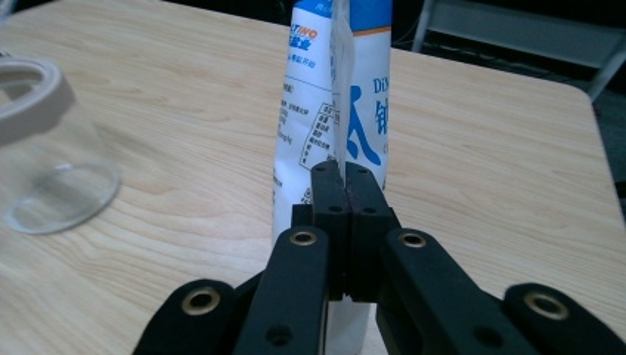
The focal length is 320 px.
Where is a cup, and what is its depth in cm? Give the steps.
Position in the image: (59, 173)
Opposite edges: (59, 70), (59, 230)
Size in the image = 230 − 70 = 160 px
Physical size ≈ 11.0 cm
Depth = focal length × physical size / size in the image = 320 × 11.0 / 160 = 22.0 cm
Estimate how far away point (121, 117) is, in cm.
32.0
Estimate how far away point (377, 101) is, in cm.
11.8
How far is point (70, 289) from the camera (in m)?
0.196
